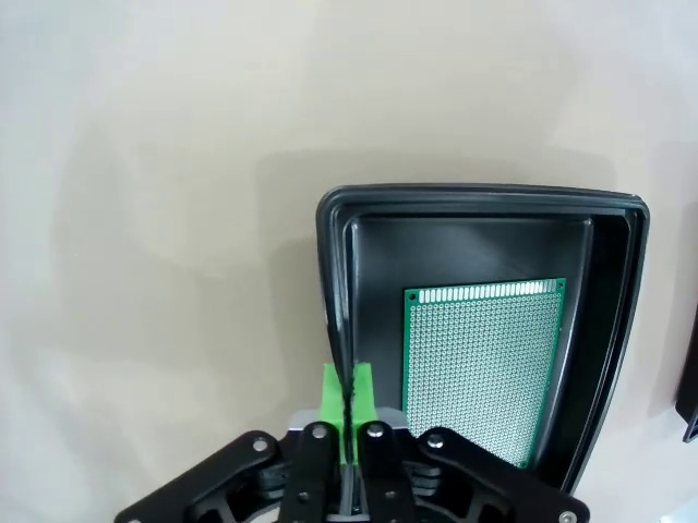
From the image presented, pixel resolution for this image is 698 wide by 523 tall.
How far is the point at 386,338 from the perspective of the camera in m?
0.154

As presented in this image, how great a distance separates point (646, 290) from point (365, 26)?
0.201m

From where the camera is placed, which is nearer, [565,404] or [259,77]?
[259,77]

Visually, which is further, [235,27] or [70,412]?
[70,412]

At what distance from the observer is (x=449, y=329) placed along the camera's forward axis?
0.509ft

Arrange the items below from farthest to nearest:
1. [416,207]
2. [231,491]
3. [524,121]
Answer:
[524,121] > [416,207] > [231,491]

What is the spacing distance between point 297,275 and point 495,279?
8.0 centimetres

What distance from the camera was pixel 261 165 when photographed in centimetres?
14.4

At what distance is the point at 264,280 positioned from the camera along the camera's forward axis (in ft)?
0.513

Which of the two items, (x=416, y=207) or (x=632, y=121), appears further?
(x=632, y=121)

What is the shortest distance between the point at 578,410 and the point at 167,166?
21.8 cm

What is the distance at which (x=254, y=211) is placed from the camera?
14.9 centimetres

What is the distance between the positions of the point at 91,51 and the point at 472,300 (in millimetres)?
193

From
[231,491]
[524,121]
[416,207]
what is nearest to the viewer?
[231,491]

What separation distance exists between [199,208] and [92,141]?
0.058 meters

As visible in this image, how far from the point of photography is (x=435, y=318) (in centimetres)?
15.3

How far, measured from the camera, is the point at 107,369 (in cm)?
16.0

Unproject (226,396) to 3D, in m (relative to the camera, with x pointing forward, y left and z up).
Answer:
(0.169, 0.057, -0.060)

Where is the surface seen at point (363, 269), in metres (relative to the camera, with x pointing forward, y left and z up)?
(0.146, -0.005, -0.001)

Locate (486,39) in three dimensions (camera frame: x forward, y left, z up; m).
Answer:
(0.139, -0.058, 0.095)

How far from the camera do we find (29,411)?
0.162 metres

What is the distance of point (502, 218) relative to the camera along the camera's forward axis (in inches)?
5.68

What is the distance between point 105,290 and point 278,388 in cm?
9.0
